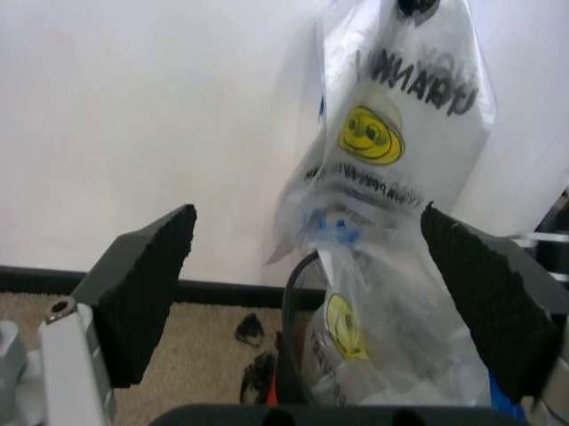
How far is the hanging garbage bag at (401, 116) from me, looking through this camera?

Approx. 0.442 metres

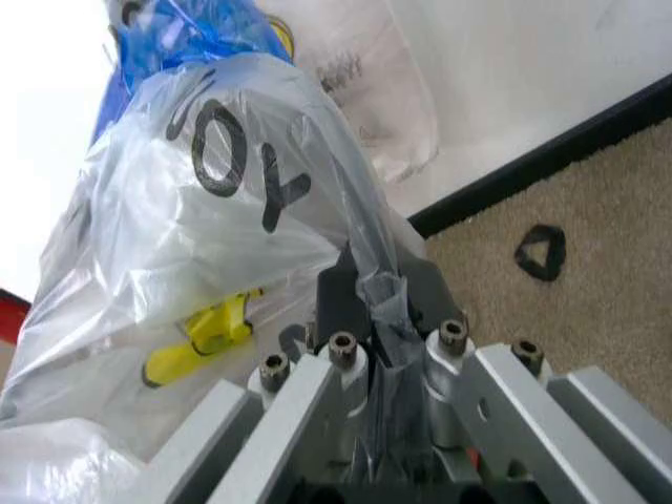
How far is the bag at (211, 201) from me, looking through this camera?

Approx. 0.134 metres

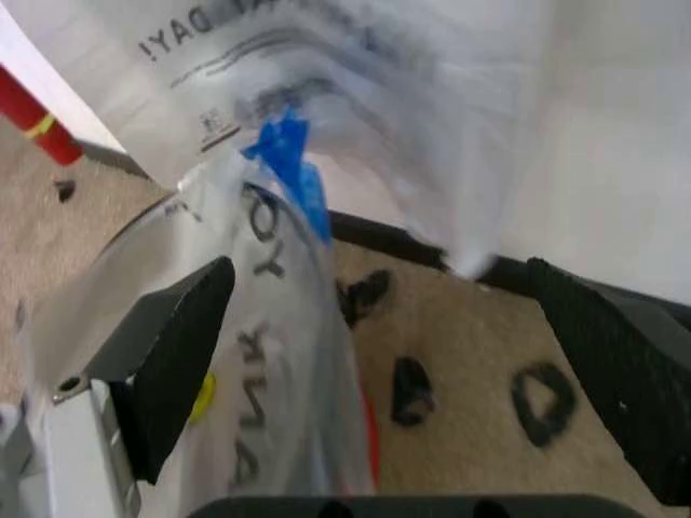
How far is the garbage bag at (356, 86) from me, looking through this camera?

Approx. 0.256 metres

